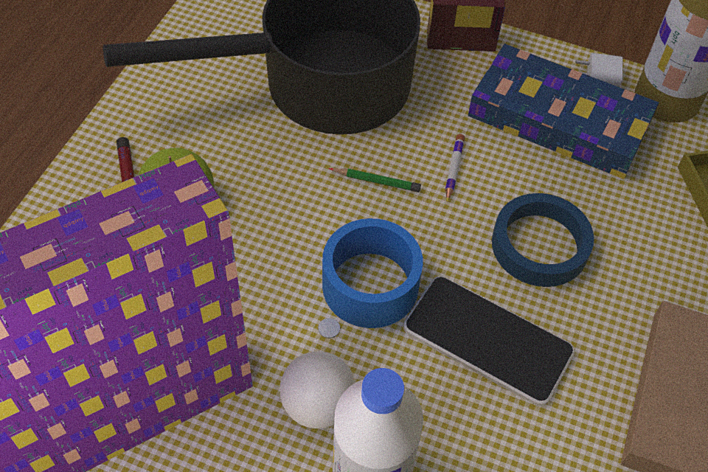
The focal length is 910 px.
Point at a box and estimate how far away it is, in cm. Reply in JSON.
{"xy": [464, 24], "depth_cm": 105.7}
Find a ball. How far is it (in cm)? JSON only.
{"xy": [315, 388], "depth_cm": 76.6}
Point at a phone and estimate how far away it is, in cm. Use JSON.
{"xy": [490, 340], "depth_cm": 86.0}
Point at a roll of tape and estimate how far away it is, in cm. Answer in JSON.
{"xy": [554, 212], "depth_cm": 94.4}
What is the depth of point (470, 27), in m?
1.06
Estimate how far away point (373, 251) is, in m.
0.92
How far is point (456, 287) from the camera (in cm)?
89.2
